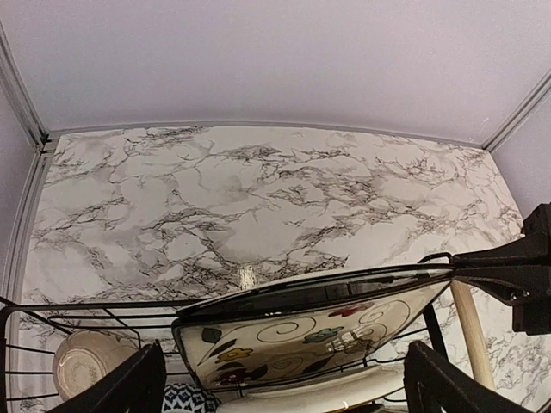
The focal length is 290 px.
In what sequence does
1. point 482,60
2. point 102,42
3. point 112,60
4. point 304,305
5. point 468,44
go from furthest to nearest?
1. point 482,60
2. point 468,44
3. point 112,60
4. point 102,42
5. point 304,305

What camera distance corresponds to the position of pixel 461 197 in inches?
22.88

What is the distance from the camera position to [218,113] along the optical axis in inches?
20.96

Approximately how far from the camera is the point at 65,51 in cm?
33.2

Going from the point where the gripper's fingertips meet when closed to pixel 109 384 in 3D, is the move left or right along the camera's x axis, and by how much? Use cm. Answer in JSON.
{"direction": "left", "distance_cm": 4.9}

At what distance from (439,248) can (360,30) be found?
0.418 metres

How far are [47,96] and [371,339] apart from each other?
2.117 ft

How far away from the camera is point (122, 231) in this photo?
0.388 m

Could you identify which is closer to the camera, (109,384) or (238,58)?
(109,384)

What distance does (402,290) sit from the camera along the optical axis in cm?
19.2

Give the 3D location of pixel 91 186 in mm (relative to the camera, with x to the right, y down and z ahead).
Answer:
(-313, -43, 410)

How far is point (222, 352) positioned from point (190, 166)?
33.5cm

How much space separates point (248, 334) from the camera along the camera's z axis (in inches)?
7.84

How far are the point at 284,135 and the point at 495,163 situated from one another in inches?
27.44

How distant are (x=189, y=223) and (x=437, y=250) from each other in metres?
0.440

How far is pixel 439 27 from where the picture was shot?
402 millimetres

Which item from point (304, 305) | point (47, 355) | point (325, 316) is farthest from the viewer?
point (47, 355)

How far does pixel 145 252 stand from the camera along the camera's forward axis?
0.381 m

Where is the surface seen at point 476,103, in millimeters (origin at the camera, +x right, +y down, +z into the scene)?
(493, -274, 585)

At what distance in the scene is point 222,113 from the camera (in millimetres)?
534

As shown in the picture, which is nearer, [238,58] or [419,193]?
[238,58]

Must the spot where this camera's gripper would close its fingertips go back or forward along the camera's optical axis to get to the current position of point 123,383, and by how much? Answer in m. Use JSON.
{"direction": "back", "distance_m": 0.028}

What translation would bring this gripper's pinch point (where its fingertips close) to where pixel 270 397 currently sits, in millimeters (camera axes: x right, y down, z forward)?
(-9, 94, 107)

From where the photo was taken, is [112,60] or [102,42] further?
[112,60]

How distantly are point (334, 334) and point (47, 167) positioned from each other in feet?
1.787

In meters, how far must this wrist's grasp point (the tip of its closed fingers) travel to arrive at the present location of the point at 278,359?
0.196

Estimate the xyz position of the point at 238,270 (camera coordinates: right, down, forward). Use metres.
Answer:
(-0.059, 0.082, 0.401)
